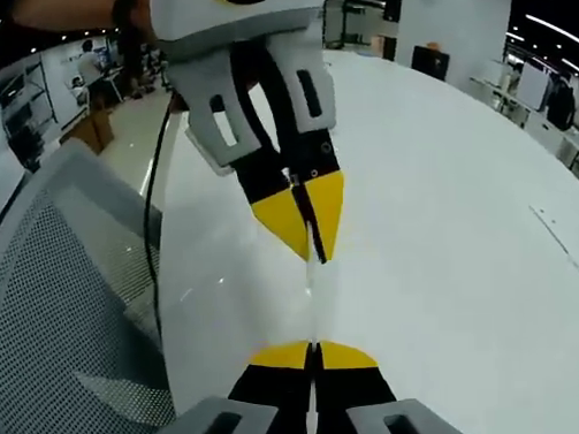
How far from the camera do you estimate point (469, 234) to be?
0.249 metres

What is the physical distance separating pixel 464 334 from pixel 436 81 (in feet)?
4.087

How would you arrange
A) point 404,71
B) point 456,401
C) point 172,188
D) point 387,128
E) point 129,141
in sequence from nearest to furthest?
point 456,401 → point 172,188 → point 387,128 → point 404,71 → point 129,141

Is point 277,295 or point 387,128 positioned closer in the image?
point 277,295

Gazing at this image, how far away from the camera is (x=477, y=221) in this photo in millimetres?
263

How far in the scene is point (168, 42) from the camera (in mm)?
75

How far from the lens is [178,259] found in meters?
0.234

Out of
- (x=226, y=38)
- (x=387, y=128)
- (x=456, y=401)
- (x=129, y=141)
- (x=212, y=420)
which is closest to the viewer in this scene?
(x=212, y=420)

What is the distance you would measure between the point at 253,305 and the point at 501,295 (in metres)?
0.267

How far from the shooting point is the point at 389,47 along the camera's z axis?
7.465ft

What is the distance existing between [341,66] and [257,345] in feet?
3.629

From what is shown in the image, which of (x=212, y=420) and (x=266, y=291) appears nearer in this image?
(x=212, y=420)

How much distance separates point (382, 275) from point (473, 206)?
20.6 cm

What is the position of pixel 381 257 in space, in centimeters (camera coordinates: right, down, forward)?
(9.3, 4.1, 23.3)

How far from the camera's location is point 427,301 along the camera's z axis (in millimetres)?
195

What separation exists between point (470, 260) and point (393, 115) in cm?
40.7

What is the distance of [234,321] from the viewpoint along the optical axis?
7.49 inches

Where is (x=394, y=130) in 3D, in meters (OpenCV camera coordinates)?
(0.211, -0.179, 0.442)

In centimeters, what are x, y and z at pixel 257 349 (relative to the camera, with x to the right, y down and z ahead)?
(-2.8, 10.6, 17.4)

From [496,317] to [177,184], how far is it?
430 millimetres

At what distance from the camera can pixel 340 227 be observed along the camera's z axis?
0.861 feet

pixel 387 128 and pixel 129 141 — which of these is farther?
pixel 129 141

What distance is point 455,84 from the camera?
67.25 inches
